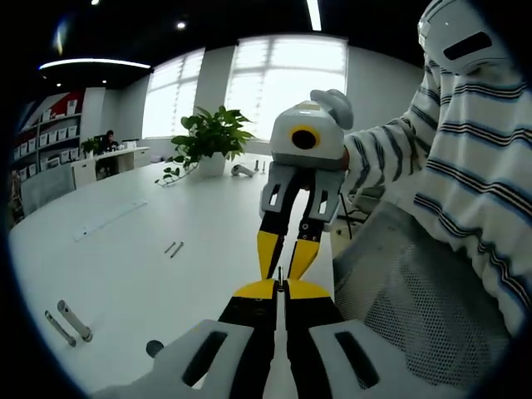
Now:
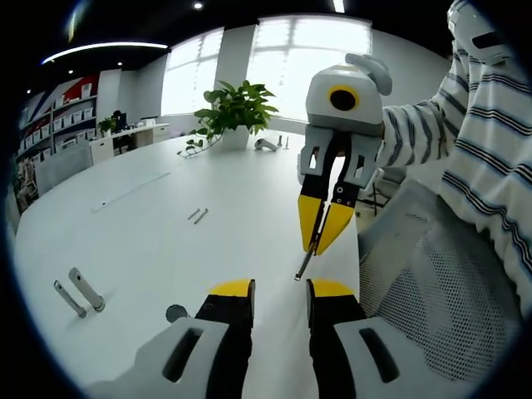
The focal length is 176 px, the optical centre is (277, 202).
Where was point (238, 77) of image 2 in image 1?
[218, 99]
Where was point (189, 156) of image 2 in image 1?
[167, 185]
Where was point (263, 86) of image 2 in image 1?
[238, 111]
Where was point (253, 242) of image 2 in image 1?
[227, 275]
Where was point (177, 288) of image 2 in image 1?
[157, 321]
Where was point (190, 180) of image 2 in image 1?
[167, 211]
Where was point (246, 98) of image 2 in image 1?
[222, 124]
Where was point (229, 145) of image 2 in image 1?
[205, 172]
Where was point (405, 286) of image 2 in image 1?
[382, 309]
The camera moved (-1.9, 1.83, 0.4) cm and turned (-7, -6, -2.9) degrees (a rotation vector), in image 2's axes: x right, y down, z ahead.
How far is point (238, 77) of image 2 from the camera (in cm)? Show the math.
Same point in image 1: (218, 99)
Lens distortion: too large to triangulate
Depth ≈ 217.7 cm
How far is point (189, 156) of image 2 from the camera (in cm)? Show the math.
Same point in image 1: (167, 185)
Lens distortion: too large to triangulate
Depth ≈ 67.1 cm
